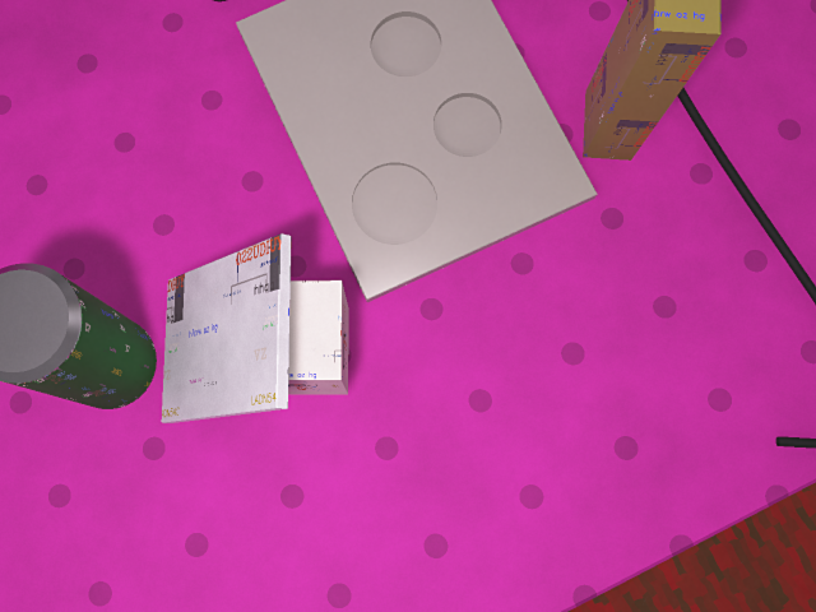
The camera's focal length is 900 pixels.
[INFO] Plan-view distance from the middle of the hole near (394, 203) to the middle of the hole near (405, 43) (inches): 3.9 inches
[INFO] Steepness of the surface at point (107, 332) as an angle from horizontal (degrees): 90°
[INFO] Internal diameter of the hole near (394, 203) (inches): 2.0 inches
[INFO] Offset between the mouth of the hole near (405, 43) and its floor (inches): 0.2 inches
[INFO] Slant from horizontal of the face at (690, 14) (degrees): 0°
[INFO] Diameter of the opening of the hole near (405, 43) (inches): 1.7 inches
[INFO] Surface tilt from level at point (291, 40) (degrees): 0°
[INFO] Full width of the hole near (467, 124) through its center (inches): 1.6 inches
